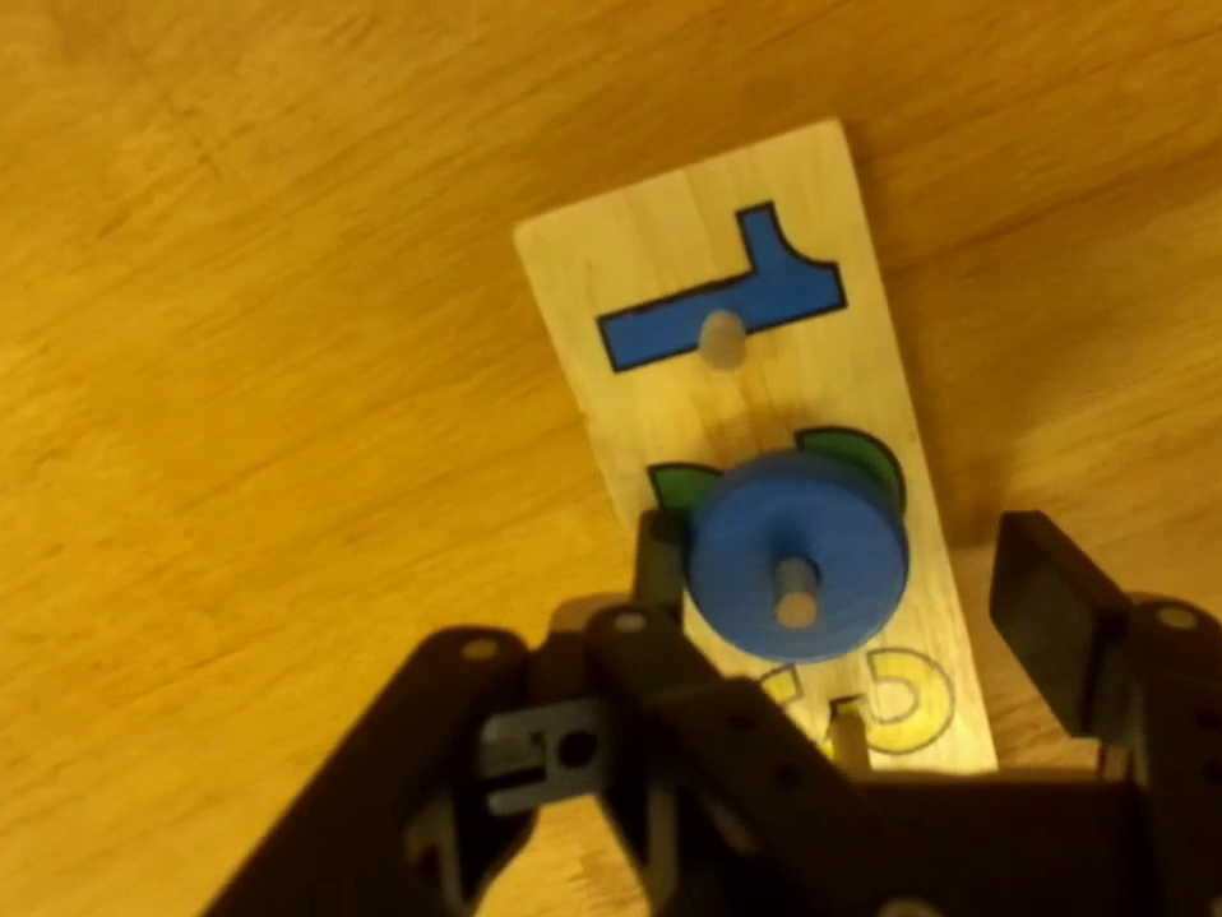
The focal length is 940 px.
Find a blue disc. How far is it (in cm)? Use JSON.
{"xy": [794, 505], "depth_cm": 15.7}
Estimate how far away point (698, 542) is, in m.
0.16
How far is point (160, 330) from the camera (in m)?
0.17
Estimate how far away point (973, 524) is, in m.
0.18
